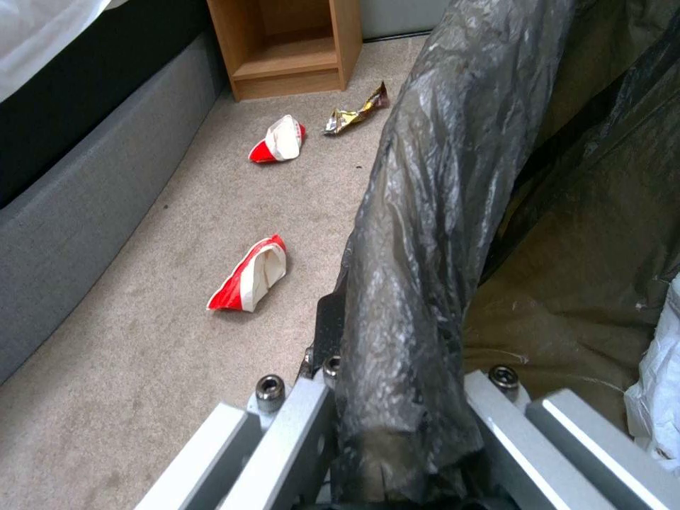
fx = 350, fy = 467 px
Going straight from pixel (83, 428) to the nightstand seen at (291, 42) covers 1001 mm.
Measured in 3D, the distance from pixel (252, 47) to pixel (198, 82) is 276 mm.
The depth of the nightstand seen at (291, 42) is 1155 mm.
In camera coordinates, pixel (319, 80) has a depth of 1042 mm.
